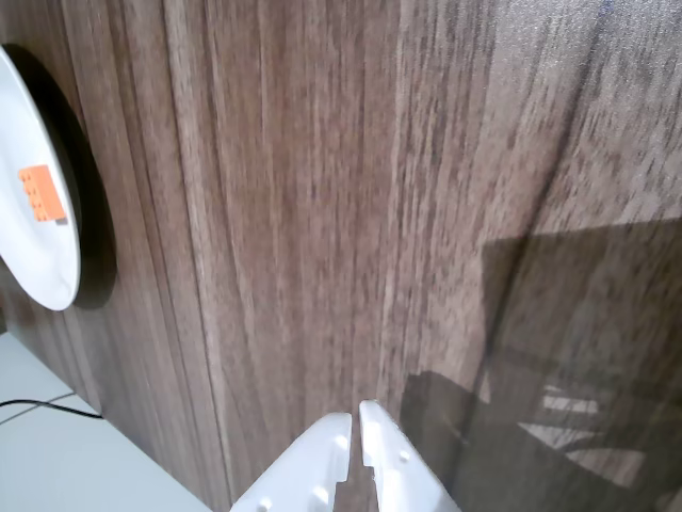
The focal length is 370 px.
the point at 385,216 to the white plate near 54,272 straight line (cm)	27.9
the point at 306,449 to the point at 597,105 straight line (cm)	10.1
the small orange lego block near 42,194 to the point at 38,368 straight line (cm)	36.4
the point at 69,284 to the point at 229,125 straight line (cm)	18.0
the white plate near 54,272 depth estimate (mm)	288
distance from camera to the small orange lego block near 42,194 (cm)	24.0
